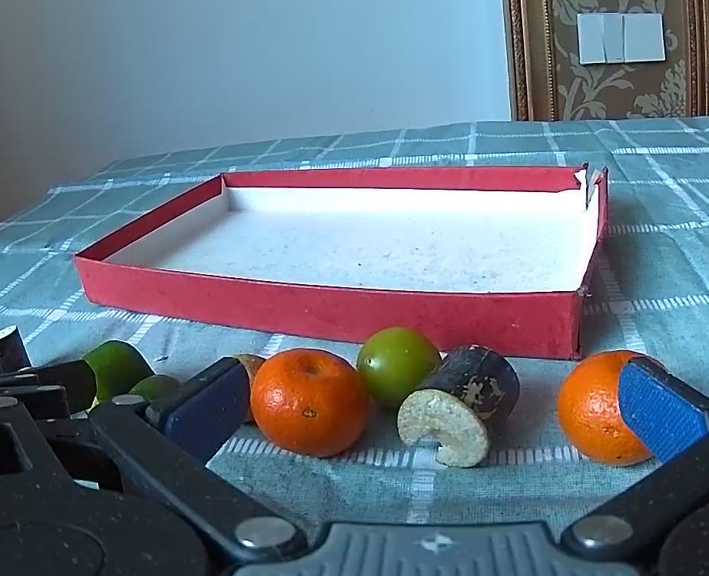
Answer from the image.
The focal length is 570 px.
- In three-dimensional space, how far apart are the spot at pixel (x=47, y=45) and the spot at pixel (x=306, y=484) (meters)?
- 1.03 m
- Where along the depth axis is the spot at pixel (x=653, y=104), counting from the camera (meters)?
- 0.91 m
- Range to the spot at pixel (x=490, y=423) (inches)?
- 8 in
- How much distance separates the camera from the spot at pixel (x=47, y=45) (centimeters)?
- 90 cm
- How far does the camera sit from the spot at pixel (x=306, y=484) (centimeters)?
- 21 cm
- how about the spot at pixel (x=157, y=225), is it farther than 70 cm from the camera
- no
